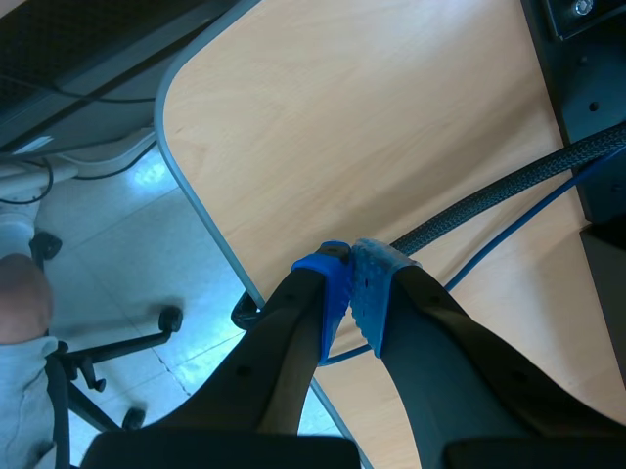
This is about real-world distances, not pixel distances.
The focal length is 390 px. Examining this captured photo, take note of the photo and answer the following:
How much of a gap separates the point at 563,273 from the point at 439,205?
0.12 m

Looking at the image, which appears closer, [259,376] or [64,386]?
[259,376]

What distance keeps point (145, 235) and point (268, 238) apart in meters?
0.83

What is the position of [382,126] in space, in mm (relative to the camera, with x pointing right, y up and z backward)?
(44, 76, -252)

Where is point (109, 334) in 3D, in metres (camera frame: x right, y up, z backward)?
(-0.584, -0.262, -1.079)

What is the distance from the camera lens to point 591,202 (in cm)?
26.8

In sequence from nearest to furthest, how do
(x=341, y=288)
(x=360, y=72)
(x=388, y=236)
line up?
1. (x=341, y=288)
2. (x=360, y=72)
3. (x=388, y=236)

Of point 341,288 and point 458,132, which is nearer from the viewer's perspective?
point 341,288

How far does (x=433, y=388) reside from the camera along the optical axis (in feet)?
0.27

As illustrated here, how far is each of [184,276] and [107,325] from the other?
10.90 inches

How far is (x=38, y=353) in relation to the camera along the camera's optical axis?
572 millimetres

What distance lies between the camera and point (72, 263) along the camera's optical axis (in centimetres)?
101.2

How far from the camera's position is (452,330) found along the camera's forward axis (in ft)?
0.25

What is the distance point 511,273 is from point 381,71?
17.7 centimetres

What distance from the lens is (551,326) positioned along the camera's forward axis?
0.31 metres

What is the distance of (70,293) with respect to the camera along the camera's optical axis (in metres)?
1.04

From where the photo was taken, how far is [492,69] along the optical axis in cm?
24.3

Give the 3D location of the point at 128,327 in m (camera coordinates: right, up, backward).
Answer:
(-0.526, -0.241, -1.074)

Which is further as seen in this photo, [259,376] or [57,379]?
[57,379]

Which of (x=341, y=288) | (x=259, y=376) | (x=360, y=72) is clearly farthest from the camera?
(x=360, y=72)

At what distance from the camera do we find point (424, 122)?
25.2cm

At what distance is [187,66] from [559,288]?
0.31 m

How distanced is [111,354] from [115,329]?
11.8 cm
